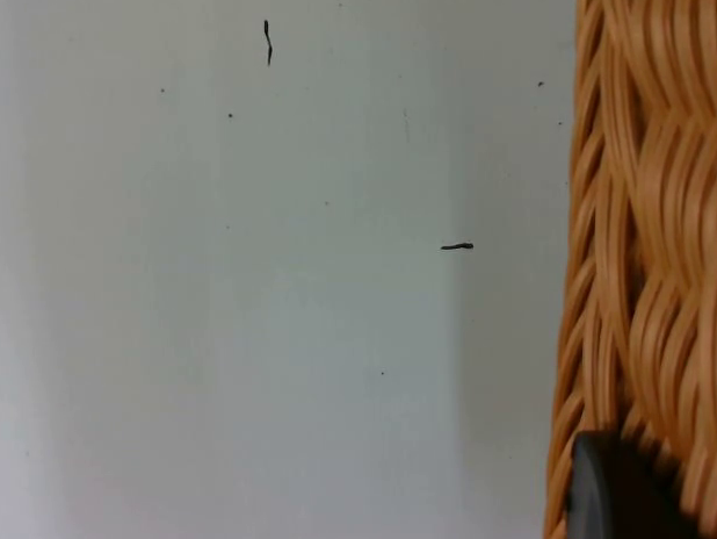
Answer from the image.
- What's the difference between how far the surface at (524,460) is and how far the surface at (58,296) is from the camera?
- The surface at (524,460) sits 8.9cm further back.
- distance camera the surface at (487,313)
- Its depth is about 28.6cm.
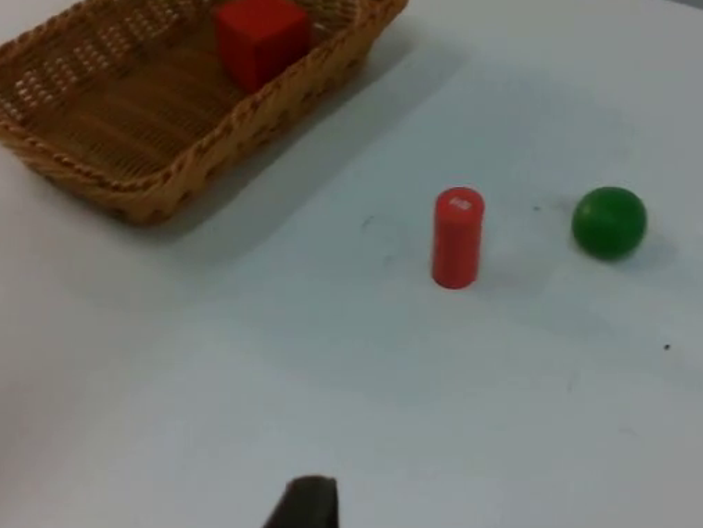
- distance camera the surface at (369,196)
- Its depth is about 57.0cm.
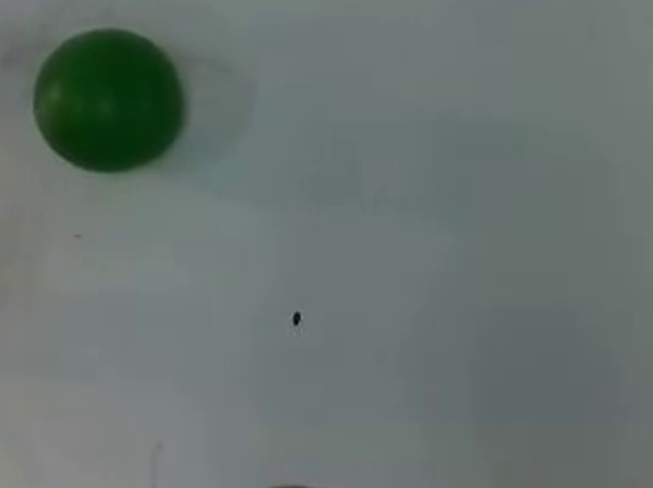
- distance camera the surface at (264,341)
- Its depth is about 42.7cm.
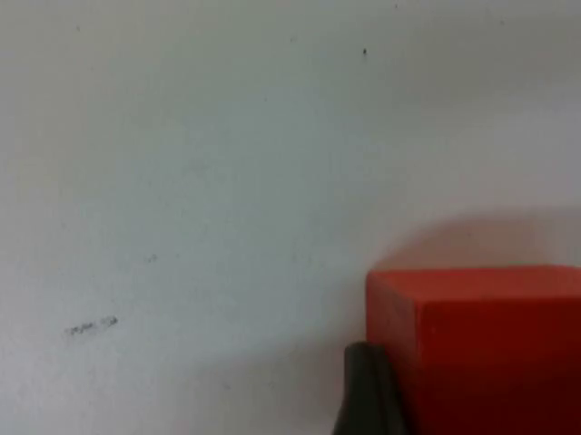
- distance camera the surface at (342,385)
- Its depth is about 12.9cm.
